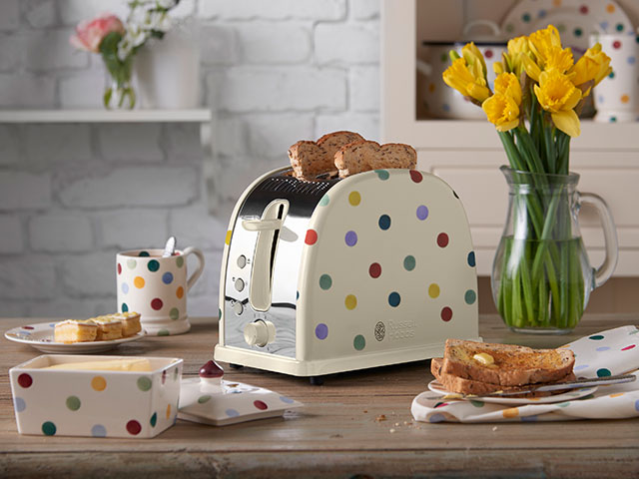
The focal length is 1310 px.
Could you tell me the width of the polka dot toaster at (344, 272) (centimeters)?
My estimate is 19.3 cm.
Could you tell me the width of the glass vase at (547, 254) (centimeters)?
My estimate is 13.7 cm.
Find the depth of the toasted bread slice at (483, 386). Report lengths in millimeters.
Somewhere near 1172 mm.
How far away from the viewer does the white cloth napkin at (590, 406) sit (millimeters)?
It's roughly 1139 mm from the lens.
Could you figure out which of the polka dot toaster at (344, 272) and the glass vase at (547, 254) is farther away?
I think the glass vase.
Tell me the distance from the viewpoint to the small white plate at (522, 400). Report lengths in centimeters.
Around 115.5 cm.
